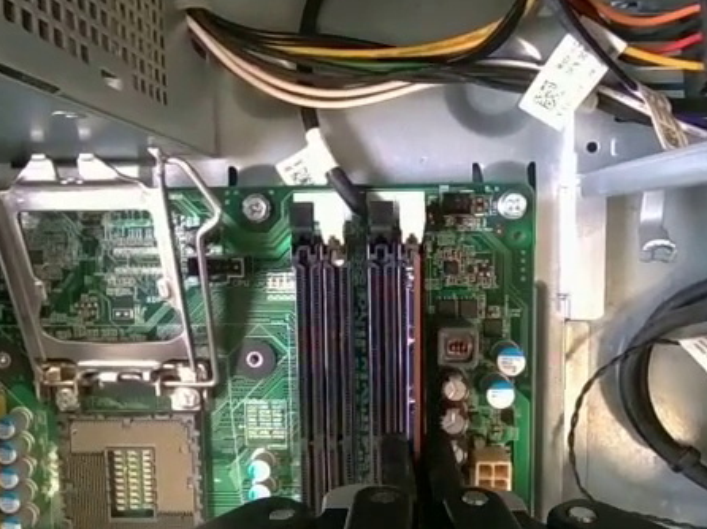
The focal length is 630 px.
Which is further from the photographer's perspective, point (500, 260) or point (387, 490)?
point (500, 260)

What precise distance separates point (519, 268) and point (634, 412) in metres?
0.06

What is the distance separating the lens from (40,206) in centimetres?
15.9

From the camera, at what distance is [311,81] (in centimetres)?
17.5

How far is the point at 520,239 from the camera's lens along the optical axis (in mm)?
177

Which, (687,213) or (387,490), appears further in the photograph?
(687,213)

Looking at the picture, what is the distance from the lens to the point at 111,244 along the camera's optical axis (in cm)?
18.2

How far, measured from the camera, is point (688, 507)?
19.0cm

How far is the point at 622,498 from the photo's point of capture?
0.629ft

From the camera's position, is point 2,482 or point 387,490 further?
point 2,482

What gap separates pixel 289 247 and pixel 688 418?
0.14 meters

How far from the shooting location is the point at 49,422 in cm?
18.6

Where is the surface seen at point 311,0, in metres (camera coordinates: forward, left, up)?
(0.182, 0.012, 0.076)

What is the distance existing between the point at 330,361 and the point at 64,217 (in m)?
0.09

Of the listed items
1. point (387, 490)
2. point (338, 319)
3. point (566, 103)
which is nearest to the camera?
point (387, 490)

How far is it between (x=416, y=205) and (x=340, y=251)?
0.078 ft

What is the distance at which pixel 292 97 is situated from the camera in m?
0.17

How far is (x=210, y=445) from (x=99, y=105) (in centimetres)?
10.9

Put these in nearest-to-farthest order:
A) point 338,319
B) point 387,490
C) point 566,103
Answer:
point 387,490 → point 566,103 → point 338,319

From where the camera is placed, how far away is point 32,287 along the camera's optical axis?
0.17 meters

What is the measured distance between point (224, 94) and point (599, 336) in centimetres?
13.5

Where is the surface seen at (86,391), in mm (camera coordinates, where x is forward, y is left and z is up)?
(183, 78, -37)

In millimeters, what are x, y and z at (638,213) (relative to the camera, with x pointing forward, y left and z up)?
(187, -86, 16)
